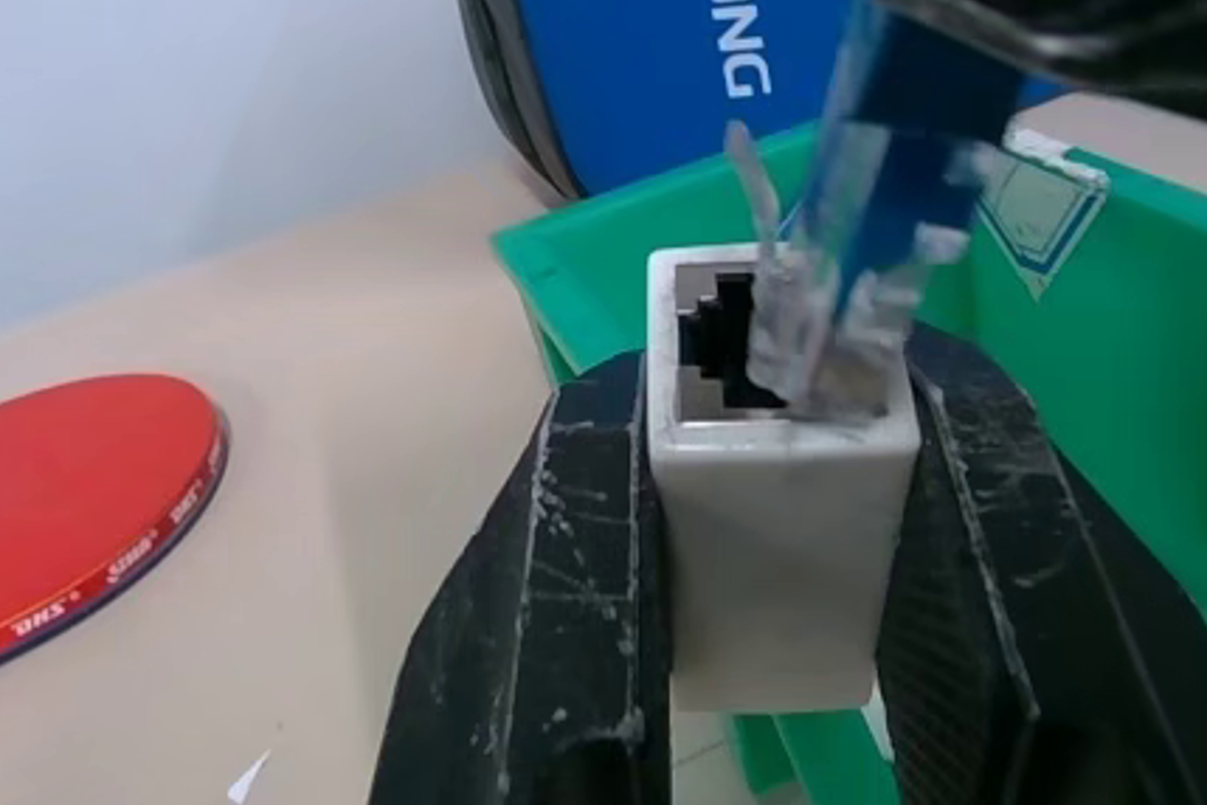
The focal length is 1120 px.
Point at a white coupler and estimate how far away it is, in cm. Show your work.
Position in the image: (783, 536)
Endpoints: (654, 477), (910, 477)
Apparent span = 910 - 654 = 256 px
Actual span ~ 1.6 cm
Distance = focal length * actual span / apparent span = 1120 * 1.6 / 256 = 7.0 cm
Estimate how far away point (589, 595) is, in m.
0.061
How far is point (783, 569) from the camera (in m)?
0.077
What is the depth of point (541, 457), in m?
0.071
